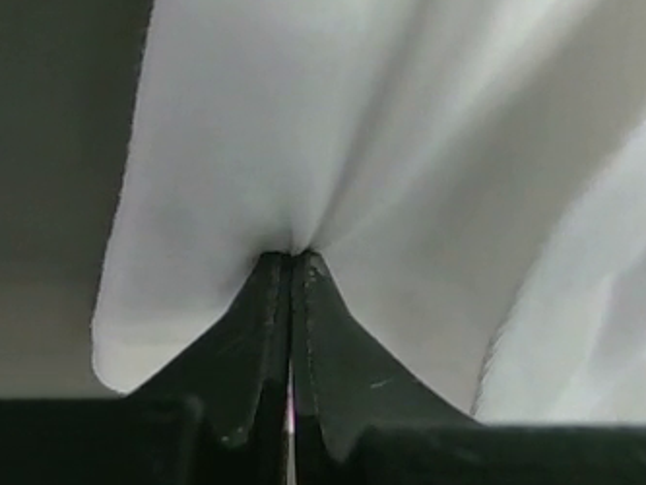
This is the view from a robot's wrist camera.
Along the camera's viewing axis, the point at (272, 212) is 13.1 centimetres out.
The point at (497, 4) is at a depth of 9.9 centimetres.
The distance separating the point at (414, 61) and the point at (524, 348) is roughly 9.3 centimetres.
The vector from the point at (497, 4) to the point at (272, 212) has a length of 5.2 centimetres.
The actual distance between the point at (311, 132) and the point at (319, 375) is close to 4.4 centimetres.
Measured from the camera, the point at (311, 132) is 11.7 centimetres away.
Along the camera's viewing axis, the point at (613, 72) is 11.0 centimetres out.
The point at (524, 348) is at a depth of 17.8 centimetres.
